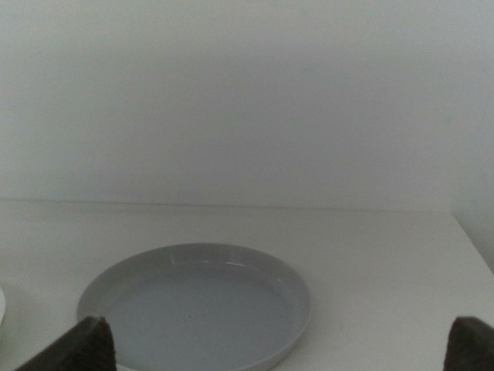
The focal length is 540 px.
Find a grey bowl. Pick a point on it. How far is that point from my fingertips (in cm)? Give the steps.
Where the fingertips would meet: pixel (277, 362), depth ≈ 11.9 cm
Grey bowl: pixel (202, 303), depth ≈ 46.1 cm
Forward = object depth - fingertip depth = 46.1 - 11.9 = 34.2 cm
Right of the fingertips ≈ -4.3 cm
Down from the fingertips ≈ 4.2 cm
Straight-line distance = √(forward² + right² + down²) = √(34.2² + (-4.3)² + 4.2²) = 34.7 cm
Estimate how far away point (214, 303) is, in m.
0.462
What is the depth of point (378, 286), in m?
0.499
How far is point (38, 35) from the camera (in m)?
0.583
